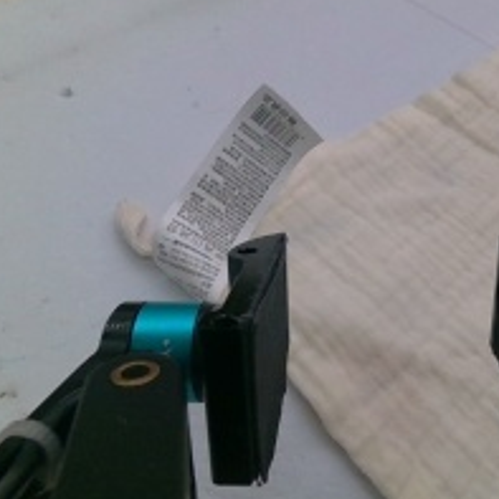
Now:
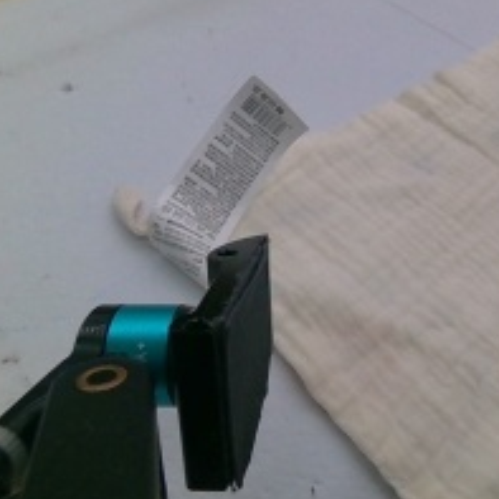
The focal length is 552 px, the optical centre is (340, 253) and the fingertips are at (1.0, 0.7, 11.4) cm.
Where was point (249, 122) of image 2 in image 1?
[259, 133]
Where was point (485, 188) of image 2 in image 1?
out of view
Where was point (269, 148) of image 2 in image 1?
[281, 160]
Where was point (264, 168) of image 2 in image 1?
[275, 181]
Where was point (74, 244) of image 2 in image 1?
[75, 265]
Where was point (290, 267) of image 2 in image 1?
[303, 289]
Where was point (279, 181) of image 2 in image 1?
[291, 194]
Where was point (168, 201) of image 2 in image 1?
[174, 219]
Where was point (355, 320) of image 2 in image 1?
[374, 348]
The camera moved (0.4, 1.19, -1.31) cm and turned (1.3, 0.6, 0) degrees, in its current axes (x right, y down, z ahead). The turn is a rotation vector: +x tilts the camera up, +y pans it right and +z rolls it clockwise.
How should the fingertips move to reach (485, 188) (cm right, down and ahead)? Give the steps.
In image 1: out of view, so can't triangulate
Estimated depth ≈ 24.8 cm
Right of the camera = (x - centre x) × depth / focal length = (485 - 340) × 24.8 / 552 = 6.5 cm
Down from the camera = (y - centre y) × depth / focal length = (188 - 253) × 24.8 / 552 = -2.9 cm
Offset = (right, down, depth) - fingertips = (6.5, -2.9, 24.8) - (1.0, 0.7, 11.4) = (5.5, -3.6, 13.4) cm
Between the fingers? no
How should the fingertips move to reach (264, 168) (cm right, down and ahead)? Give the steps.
In image 1: (275, 181)
Lens distortion: small
Corrected for the turn = (275, 181) rotated by (-1.3, -0.6, 0) degrees = (269, 194)
Parallax in y = 194 - 168 = 26 px
Pixels from centre = 194 - 253 = -59 px
Depth = (focal length × move down - pixels from centre × move ahead) / parallax = (552 × 1.19 - (-59) × (-1.31)) / 26 = (656.88 - 77.29) / 26 = 579.59 / 26 = 22.3 cm
Right of the camera = (x - centre x) × depth / focal length = (264 - 340) × 22.3 / 552 = -3.1 cm
Down from the camera = (y - centre y) × depth / focal length = (168 - 253) × 22.3 / 552 = -3.4 cm
Offset = (right, down, depth) - fingertips = (-3.1, -3.4, 22.3) - (1.0, 0.7, 11.4) = (-4.1, -4.1, 10.9) cm
Between the fingers? no
